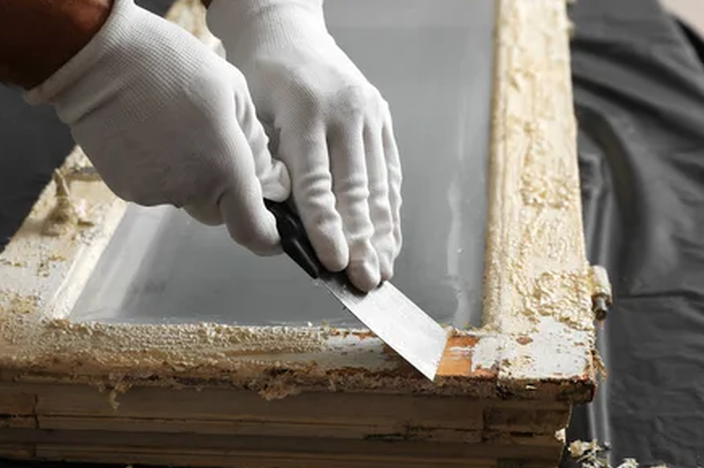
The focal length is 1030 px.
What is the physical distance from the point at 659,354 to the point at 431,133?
426 millimetres

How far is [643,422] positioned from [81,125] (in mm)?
608

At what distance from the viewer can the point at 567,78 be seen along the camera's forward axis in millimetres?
1404

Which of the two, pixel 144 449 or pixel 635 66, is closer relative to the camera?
pixel 144 449

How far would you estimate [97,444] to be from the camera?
1.00 metres

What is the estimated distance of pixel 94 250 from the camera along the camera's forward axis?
3.61ft

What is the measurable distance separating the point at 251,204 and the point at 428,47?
737 mm

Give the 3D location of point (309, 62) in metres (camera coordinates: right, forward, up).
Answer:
(-0.04, 1.06, 0.18)

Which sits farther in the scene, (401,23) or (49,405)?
(401,23)

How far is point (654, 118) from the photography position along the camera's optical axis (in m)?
1.55

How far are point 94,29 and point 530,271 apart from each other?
472 millimetres

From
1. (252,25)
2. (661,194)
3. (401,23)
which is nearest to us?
(252,25)

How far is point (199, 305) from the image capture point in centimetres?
106

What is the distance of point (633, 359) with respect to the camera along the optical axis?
1106mm

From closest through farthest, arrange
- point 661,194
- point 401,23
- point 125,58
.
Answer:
point 125,58 → point 661,194 → point 401,23

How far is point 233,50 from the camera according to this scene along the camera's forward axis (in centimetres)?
114

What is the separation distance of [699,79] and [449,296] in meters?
0.78

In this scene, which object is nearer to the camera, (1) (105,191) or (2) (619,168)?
(1) (105,191)

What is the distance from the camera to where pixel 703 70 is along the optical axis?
1.69 meters

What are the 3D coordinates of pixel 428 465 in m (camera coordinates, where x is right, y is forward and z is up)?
(0.07, 0.98, -0.22)

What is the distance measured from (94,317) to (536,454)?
453 mm

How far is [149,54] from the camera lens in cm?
88

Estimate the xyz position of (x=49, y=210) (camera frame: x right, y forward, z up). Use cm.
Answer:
(-34, 115, 3)
